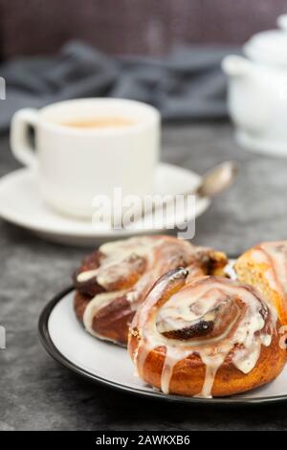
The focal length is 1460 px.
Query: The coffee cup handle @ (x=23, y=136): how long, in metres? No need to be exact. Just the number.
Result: 0.04
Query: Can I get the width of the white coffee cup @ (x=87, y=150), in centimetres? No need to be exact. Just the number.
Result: 8
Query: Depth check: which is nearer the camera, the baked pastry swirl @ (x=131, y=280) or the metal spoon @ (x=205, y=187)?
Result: baked pastry swirl
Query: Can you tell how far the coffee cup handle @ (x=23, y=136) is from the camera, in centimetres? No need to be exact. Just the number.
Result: 110
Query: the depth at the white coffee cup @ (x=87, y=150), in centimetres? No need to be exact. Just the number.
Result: 100
